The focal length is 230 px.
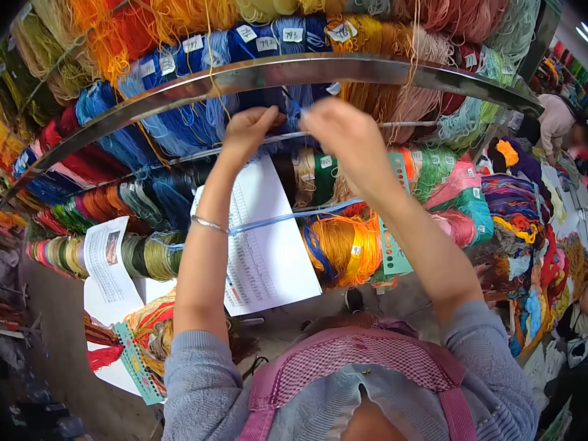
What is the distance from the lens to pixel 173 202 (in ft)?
1.779

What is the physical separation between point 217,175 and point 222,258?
0.129 meters

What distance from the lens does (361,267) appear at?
0.458 meters

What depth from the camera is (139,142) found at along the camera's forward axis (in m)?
0.339

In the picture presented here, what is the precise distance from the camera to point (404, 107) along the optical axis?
30.9 cm

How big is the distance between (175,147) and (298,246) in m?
0.311

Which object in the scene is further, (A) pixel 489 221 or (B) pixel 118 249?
(B) pixel 118 249

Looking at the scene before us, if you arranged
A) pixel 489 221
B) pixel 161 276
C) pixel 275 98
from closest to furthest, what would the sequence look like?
pixel 275 98 → pixel 489 221 → pixel 161 276

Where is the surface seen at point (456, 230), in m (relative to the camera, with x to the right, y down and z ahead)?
(0.343, 0.021, 0.394)

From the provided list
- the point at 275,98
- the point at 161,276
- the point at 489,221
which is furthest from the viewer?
the point at 161,276

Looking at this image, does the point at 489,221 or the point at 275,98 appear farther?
the point at 489,221

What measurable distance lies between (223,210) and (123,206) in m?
0.470

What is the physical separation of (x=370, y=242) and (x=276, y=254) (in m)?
0.185

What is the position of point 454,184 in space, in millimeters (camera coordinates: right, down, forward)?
(385, -87, 443)

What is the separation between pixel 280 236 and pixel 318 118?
0.267 metres

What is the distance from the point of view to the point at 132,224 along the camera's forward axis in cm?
63.8

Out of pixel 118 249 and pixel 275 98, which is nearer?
pixel 275 98

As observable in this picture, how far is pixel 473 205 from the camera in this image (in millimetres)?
399

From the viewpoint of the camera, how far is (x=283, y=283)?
0.443 meters

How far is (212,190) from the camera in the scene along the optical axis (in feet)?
1.039

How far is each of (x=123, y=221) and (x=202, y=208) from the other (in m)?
0.449

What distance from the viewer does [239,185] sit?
0.472 meters

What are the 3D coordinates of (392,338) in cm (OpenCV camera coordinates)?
(13.7, 16.3, 26.5)
